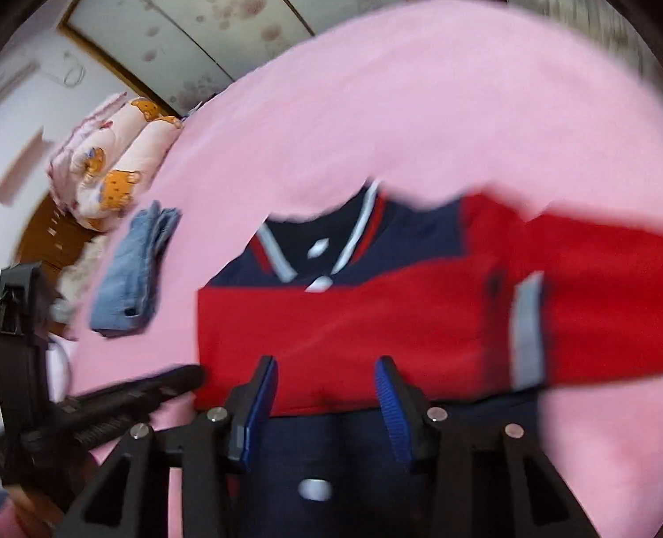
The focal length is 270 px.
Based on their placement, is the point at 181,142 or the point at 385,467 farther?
the point at 181,142

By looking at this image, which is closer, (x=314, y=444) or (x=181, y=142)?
(x=314, y=444)

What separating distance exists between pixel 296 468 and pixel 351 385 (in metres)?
0.07

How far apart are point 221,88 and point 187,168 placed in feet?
5.14

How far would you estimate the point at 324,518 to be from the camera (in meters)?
0.12

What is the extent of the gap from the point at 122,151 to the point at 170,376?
125.1cm

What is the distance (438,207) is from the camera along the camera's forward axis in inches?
7.51

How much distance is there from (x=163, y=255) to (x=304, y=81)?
49.0cm

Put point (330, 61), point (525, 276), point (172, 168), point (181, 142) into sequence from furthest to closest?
point (181, 142)
point (172, 168)
point (330, 61)
point (525, 276)

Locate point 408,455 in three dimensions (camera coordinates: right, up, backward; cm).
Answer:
(2.2, -5.0, -5.9)

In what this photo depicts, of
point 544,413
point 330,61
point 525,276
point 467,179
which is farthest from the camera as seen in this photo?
point 330,61

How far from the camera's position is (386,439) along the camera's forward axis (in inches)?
5.17

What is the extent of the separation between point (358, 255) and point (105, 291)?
0.56m

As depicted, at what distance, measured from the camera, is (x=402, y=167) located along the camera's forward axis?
235 mm

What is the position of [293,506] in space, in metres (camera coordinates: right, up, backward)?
(-0.025, -0.160, -0.130)

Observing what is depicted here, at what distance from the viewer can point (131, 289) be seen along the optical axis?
1.219ft

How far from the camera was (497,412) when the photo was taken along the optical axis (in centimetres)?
11.1

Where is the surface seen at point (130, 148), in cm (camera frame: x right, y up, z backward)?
(-90.7, 58.1, -89.9)

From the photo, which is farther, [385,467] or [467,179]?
[467,179]

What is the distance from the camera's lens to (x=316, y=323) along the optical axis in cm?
19.6

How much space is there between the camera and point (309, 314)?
0.20 m

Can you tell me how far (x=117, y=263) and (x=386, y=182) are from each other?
597mm

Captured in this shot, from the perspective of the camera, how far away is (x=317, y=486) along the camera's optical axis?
0.13 meters
